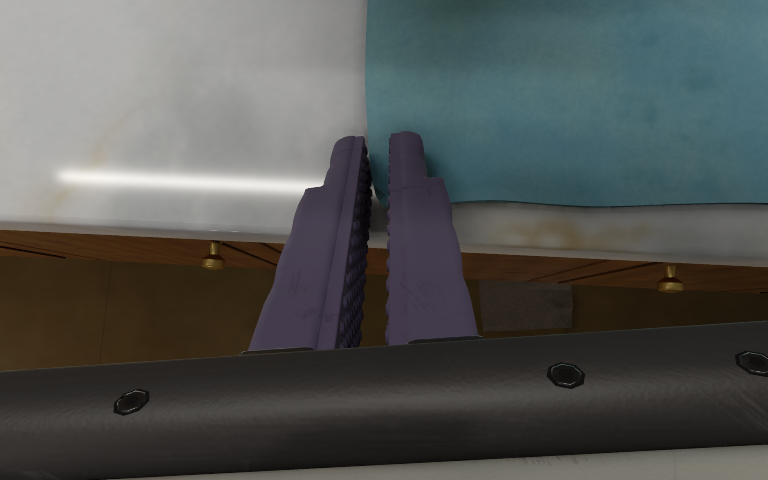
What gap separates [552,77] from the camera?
0.216 meters

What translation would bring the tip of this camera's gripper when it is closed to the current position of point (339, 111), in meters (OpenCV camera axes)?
(-0.016, -0.023, 0.013)

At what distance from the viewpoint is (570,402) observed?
6.8 centimetres

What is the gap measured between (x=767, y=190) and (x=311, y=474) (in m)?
0.215

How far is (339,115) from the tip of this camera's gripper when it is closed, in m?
0.029

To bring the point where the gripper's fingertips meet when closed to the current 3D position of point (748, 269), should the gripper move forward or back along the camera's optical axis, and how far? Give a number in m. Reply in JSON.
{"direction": "forward", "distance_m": 0.327}

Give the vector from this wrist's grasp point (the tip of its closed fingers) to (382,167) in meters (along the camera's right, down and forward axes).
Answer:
(0.001, 0.000, 0.006)

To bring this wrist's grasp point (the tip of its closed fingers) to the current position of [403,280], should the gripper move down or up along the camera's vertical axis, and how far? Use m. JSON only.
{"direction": "down", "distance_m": 0.037}

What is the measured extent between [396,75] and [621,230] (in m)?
0.106

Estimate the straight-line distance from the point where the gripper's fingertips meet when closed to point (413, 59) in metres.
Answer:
0.047

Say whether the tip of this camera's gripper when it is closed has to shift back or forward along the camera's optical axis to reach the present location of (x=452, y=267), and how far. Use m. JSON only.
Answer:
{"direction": "back", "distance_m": 0.089}

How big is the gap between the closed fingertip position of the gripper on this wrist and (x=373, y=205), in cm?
1.7

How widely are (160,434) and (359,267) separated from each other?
80 mm

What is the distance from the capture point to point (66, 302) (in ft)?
3.344

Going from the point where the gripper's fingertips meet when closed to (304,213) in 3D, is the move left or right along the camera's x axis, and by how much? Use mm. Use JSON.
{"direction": "left", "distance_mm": 20}

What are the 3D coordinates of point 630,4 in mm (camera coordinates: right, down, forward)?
(97, -93, 217)

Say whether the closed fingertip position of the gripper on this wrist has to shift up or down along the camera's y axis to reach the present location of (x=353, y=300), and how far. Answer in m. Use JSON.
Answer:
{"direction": "down", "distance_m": 0.043}

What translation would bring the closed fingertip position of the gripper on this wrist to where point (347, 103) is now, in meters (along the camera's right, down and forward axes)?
(-0.013, -0.026, 0.013)

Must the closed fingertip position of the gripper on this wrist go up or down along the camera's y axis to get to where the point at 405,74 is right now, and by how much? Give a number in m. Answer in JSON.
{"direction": "up", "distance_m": 0.037}

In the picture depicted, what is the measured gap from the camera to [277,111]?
220 millimetres
